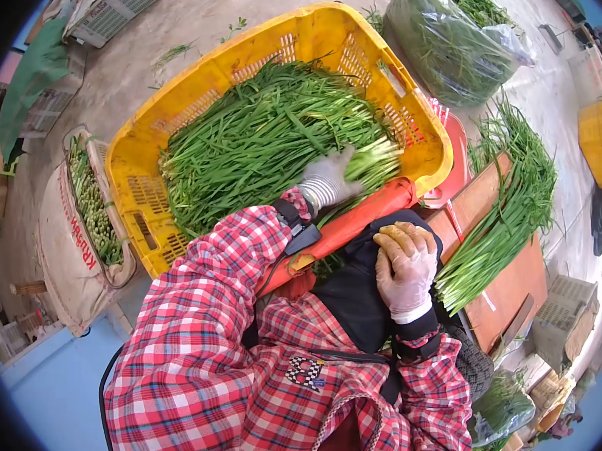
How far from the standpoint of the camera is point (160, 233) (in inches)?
20.20

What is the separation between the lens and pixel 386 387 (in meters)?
0.26

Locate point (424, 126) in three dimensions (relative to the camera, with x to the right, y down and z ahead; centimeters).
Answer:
(24.9, -20.4, 39.6)

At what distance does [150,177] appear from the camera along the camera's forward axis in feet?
1.80

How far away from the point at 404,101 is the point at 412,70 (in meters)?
0.47

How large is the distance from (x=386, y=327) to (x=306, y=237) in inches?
8.15

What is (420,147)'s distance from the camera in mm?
458

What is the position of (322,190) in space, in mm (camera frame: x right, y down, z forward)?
(37, -61, 397)

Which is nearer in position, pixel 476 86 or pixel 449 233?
pixel 449 233

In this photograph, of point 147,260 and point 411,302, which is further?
point 147,260

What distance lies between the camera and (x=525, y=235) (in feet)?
1.36

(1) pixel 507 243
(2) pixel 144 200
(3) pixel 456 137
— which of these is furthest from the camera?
(3) pixel 456 137

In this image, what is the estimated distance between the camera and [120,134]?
1.280 feet

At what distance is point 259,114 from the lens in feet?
1.69

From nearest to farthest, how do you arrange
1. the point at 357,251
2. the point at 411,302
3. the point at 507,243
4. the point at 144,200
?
1. the point at 411,302
2. the point at 357,251
3. the point at 507,243
4. the point at 144,200

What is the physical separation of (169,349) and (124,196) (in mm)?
445

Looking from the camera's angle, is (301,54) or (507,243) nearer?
(507,243)

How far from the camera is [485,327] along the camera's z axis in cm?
47.5

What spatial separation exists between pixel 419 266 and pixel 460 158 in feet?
1.78

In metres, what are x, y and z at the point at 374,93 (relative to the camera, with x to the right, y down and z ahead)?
(0.178, -0.331, 0.494)

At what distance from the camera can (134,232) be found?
42.9cm

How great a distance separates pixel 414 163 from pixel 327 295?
1.230 feet

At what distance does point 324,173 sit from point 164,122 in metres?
0.43
